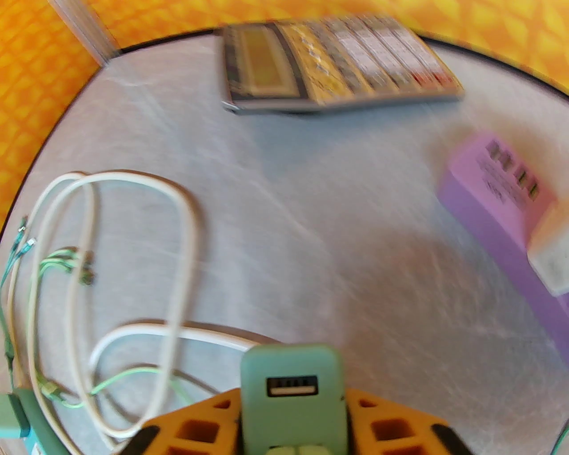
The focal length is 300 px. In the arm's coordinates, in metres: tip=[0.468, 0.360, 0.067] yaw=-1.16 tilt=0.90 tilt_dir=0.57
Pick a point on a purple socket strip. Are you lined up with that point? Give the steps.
Purple socket strip: at (490, 192)
Going straight down, the gripper lands at: (293, 391)
Offset right in the picture ≈ 0.103 m
Offset up in the picture ≈ 0.085 m
Picture right, in the arm's axes = (cos(yaw), sin(yaw)) = (cos(-1.16), sin(-1.16)) = (0.399, -0.917)
Picture up, in the arm's axes = (-sin(yaw), cos(yaw)) = (0.917, 0.399)
Move = offset right × picture right + offset up × picture up = 0.103 × (0.399, -0.917) + 0.085 × (0.917, 0.399) = (0.119, -0.061) m
New position = tip + move = (0.468, 0.360) + (0.119, -0.061) = (0.587, 0.299) m
Length of the move = √(0.119² + (-0.061)²) = 0.134 m
Lined up (within 0.02 m)? 0.134 ≥ 0.02, so no
